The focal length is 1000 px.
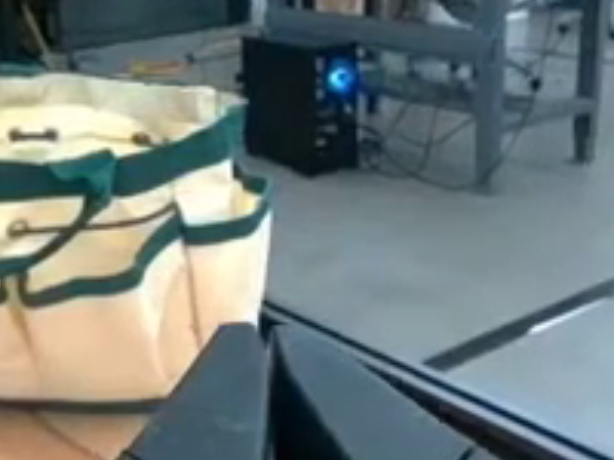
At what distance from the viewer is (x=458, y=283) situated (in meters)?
2.803

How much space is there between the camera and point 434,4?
3585 mm

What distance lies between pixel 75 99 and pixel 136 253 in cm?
15.4

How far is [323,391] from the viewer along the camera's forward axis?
0.292 ft

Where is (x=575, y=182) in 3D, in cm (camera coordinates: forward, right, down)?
(360.4, 91.7, -16.8)

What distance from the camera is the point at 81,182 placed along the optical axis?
41.5cm

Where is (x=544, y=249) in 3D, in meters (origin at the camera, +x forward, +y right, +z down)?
(3.018, 0.680, 0.056)

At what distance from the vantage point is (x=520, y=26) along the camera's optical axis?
11.991ft

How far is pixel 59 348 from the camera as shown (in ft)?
1.480

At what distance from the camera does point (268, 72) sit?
3743 millimetres

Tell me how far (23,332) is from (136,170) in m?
0.094

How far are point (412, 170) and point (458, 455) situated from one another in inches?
143.96

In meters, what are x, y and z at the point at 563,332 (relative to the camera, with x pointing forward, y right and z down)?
(2.521, 0.610, 0.247)

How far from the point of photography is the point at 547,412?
2.163 m

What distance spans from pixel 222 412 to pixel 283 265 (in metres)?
2.854

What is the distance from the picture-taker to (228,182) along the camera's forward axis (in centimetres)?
46.9
